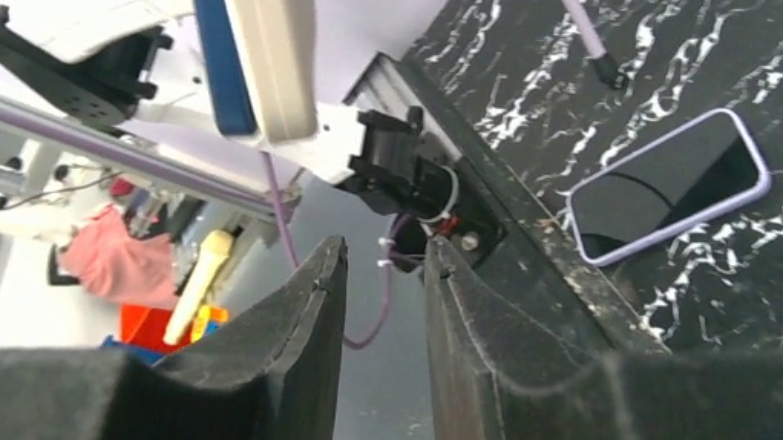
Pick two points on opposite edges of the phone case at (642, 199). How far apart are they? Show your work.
Physical span: about 15.5 cm
Edge pixels: (573, 235), (754, 144)
Apparent span = sqrt((754 - 573)^2 + (235 - 144)^2) = 203 px
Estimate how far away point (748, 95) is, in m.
0.449
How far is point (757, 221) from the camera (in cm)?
41.2
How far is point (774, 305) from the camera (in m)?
0.386
